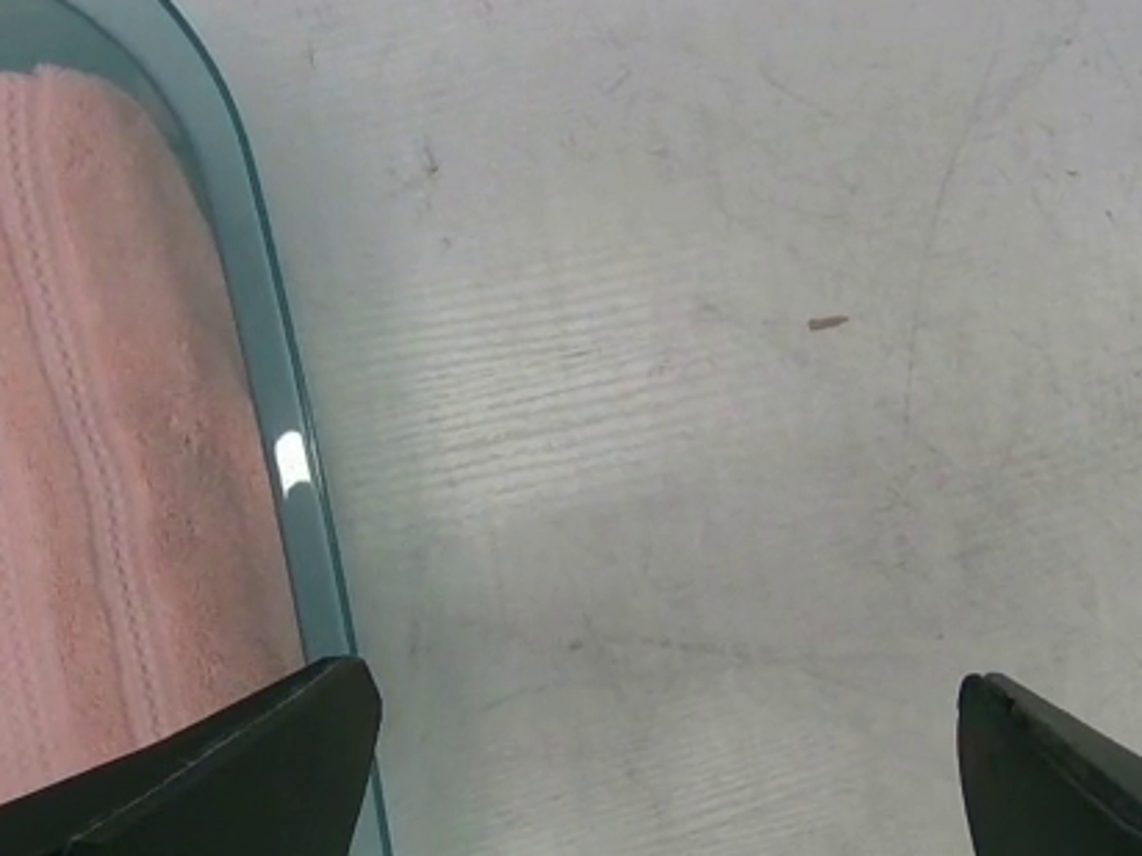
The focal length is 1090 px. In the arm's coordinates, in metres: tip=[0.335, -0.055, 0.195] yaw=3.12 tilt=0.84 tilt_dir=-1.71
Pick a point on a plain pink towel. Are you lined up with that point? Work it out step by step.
Plain pink towel: pixel (42, 464)
Spot straight below the gripper: (614, 592)
Offset right in the image ≈ -0.126 m
Offset up in the image ≈ 0.034 m
Image right, in the arm's axes = (cos(yaw), sin(yaw)) = (cos(3.12), sin(3.12)) = (-1.000, 0.022)
Image up, in the arm's axes = (-sin(yaw), cos(yaw)) = (-0.022, -1.000)
Move = offset right × image right + offset up × image up = -0.126 × (-1.000, 0.022) + 0.034 × (-0.022, -1.000) = (0.125, -0.037) m
Goal = tip + move = (0.335, -0.055) + (0.125, -0.037) = (0.460, -0.092) m
Length of the move = √(0.125² + (-0.037)²) = 0.130 m
Lined up (within 0.02 m)? 0.130 ≥ 0.02, so no
